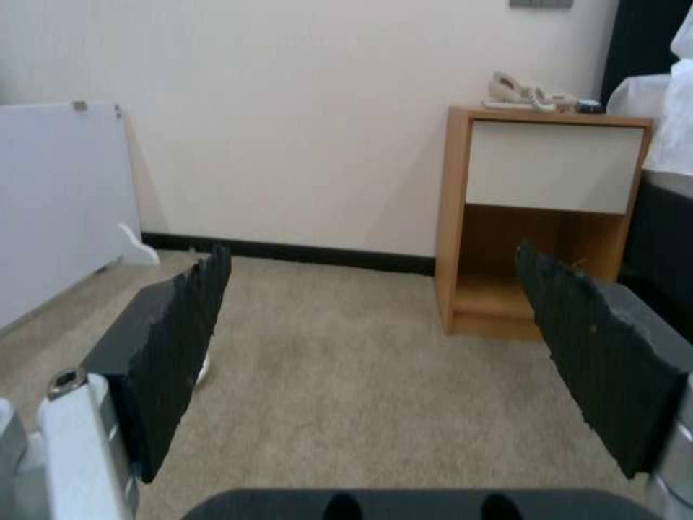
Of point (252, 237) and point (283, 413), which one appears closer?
point (283, 413)

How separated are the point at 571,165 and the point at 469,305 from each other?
33.9 cm

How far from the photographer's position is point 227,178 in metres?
1.246

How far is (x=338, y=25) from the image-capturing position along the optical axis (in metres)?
1.053

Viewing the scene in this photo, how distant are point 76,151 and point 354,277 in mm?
900

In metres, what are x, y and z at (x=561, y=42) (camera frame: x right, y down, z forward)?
(0.603, -0.462, 0.987)

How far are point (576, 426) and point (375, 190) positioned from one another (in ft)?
2.429

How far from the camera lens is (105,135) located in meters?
1.150

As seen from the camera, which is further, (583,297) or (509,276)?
(509,276)

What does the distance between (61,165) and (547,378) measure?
53.74 inches

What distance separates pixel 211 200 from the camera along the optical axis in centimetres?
127.9

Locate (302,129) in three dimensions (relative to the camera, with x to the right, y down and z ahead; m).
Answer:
(-0.148, -0.323, 1.158)

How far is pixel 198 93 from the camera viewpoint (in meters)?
1.173

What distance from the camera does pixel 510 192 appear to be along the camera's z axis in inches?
32.20

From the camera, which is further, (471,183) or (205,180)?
(205,180)

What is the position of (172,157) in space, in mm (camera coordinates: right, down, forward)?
(-625, -277, 1252)

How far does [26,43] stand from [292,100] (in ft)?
3.087

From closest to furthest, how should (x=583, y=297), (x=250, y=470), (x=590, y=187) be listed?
1. (x=583, y=297)
2. (x=250, y=470)
3. (x=590, y=187)

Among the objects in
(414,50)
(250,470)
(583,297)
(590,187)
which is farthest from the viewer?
(414,50)

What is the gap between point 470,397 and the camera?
2.506ft

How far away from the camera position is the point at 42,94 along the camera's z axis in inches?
49.29

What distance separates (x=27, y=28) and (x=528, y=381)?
1.740 m

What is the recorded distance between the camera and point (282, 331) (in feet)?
3.100
